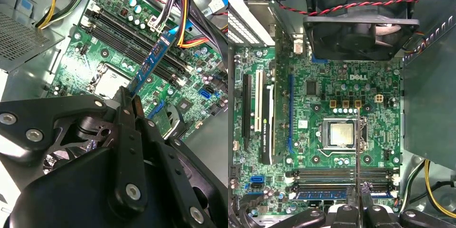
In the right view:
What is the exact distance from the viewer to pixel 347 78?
29.3 centimetres

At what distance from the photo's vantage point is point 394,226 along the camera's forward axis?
0.280 ft

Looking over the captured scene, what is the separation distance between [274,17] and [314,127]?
0.488 feet

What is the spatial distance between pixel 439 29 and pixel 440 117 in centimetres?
9.0

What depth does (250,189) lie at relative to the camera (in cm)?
27.6

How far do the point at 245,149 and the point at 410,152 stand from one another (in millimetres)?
243

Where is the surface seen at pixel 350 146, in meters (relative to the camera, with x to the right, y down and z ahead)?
(0.013, 0.048, 0.283)

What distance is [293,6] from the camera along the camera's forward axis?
166mm

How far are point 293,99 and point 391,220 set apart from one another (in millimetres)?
230

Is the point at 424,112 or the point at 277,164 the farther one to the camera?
the point at 277,164

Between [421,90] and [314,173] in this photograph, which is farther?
[314,173]

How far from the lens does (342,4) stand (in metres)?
0.150

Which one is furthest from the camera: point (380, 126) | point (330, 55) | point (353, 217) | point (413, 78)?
point (380, 126)

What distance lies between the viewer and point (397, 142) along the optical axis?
29.1cm

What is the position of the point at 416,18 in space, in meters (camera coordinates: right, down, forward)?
(0.080, -0.102, 0.208)

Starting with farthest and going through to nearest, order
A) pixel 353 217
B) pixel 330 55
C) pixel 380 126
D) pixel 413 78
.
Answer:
1. pixel 380 126
2. pixel 413 78
3. pixel 330 55
4. pixel 353 217

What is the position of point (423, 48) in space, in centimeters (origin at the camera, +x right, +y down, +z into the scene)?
(9.8, -7.9, 23.4)

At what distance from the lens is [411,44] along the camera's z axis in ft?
0.831

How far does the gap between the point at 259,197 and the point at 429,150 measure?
226 millimetres

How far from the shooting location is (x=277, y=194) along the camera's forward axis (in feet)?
0.918

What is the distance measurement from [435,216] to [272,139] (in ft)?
0.885

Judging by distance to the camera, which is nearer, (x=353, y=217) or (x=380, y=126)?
(x=353, y=217)

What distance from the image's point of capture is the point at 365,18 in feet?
0.489
